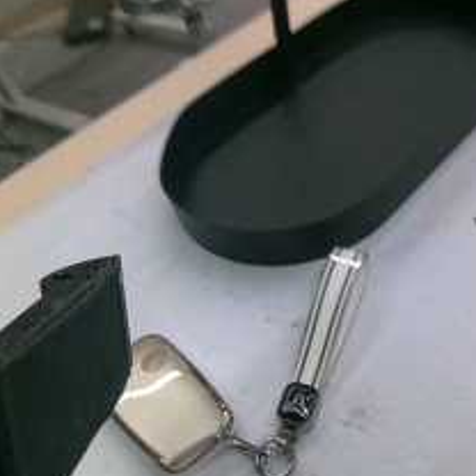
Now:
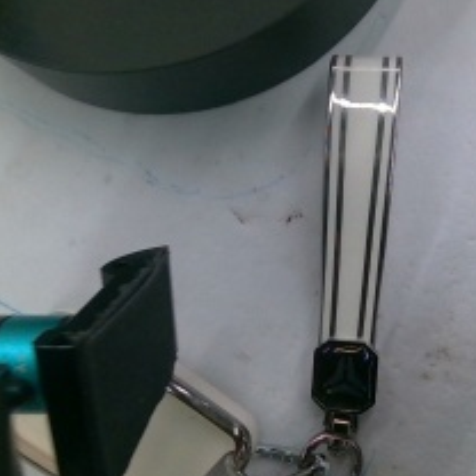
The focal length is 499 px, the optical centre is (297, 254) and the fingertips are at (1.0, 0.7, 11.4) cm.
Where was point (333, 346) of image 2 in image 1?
[296, 386]
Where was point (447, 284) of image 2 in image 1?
[372, 375]
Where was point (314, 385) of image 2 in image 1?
[279, 406]
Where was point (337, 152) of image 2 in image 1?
[325, 289]
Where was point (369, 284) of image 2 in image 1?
[325, 357]
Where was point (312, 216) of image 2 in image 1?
[307, 325]
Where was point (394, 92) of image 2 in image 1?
[359, 261]
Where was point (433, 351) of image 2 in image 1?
[355, 410]
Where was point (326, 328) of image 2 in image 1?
[295, 377]
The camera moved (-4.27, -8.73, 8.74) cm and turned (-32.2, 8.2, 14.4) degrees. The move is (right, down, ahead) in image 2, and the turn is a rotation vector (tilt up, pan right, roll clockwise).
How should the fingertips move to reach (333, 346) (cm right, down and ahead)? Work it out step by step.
In image 1: (296, 386)
Lens distortion: small
Without the rotation = (296, 386) rotated by (32.2, -8.2, -14.4) degrees = (220, 106)
Disparity in y = 106 - 346 = -240 px
Pixels from centre = 106 - 254 = -148 px
Depth = (focal length · move down - pixels from centre · move ahead) / disparity = (499 · (-8.73) - (-148) · 8.74) / (-240) = (-4356.27 - (-1293.52)) / (-240) = -3062.75 / (-240) = 12.8 cm
Right of the camera = (x - centre x) · depth / focal length = (333 - 297) · 12.8 / 499 = 0.9 cm
Down from the camera = (y - centre y) · depth / focal length = (346 - 254) · 12.8 / 499 = 2.4 cm
From the fingertips = (right, down, depth) - fingertips = (0.9, 2.4, 12.8) - (1.0, 0.7, 11.4) = (-0.1, 1.7, 1.4) cm
Between the fingers? no
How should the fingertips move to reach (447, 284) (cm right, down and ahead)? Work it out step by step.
In image 1: (372, 375)
Lens distortion: small
Without the rotation = (372, 375) rotated by (32.2, -8.2, -14.4) degrees = (292, 75)
Disparity in y = 75 - 284 = -209 px
Pixels from centre = 75 - 254 = -179 px
Depth = (focal length · move down - pixels from centre · move ahead) / disparity = (499 · (-8.73) - (-179) · 8.74) / (-209) = (-4356.27 - (-1564.46)) / (-209) = -2791.81 / (-209) = 13.4 cm
Right of the camera = (x - centre x) · depth / focal length = (447 - 297) · 13.4 / 499 = 4.0 cm
Down from the camera = (y - centre y) · depth / focal length = (284 - 254) · 13.4 / 499 = 0.8 cm
From the fingertips = (right, down, depth) - fingertips = (4.0, 0.8, 13.4) - (1.0, 0.7, 11.4) = (3.0, 0.1, 2.0) cm
Between the fingers? no
